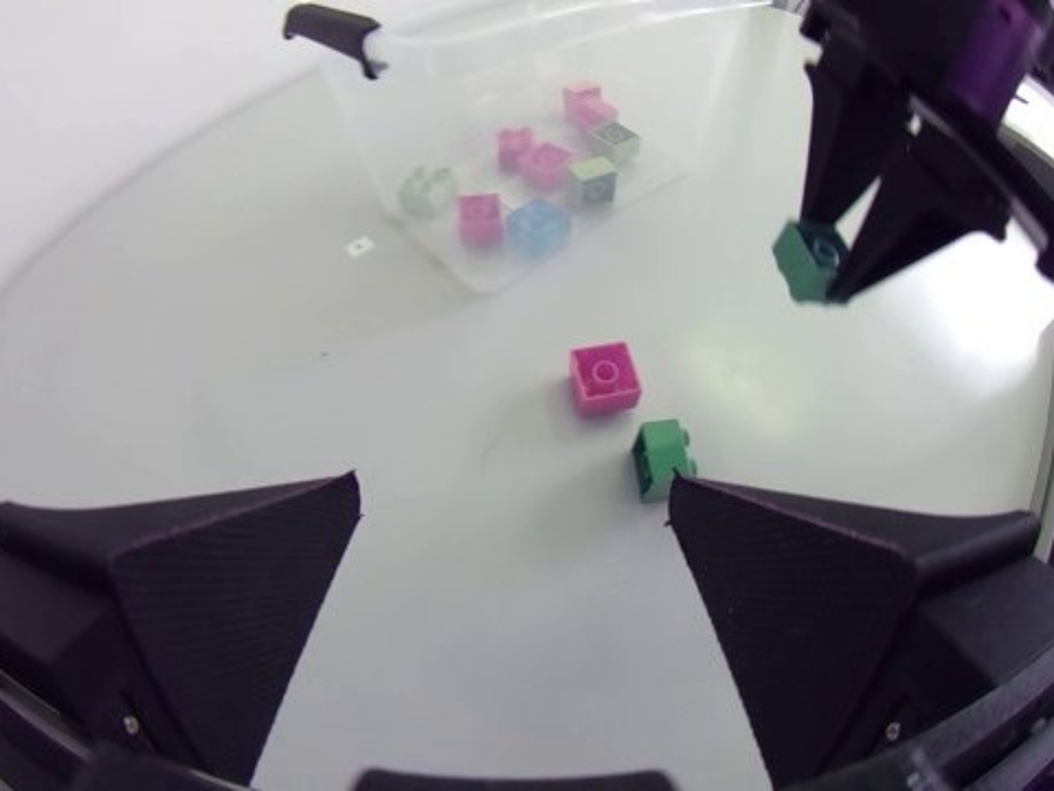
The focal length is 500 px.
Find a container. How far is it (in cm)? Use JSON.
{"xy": [525, 117], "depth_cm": 21.7}
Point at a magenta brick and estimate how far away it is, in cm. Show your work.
Location: (600, 363)
Edges: (600, 345), (610, 412)
Size in pixels = √((610 − 600)² + (412 − 345)²) = 68 px
Actual size ≈ 3.7 cm
Distance = focal length × actual size / size in pixels = 500 × 3.7 / 68 = 27.2 cm
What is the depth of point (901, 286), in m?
0.310
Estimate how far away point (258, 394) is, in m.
0.285
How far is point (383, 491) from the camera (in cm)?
24.9
